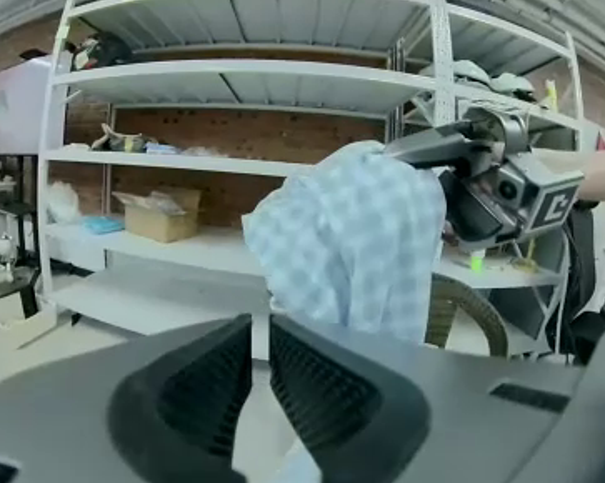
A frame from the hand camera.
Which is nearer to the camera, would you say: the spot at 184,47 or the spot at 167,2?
spot at 167,2

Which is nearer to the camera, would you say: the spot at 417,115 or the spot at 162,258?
spot at 162,258

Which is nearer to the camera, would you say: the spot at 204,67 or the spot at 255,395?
spot at 204,67

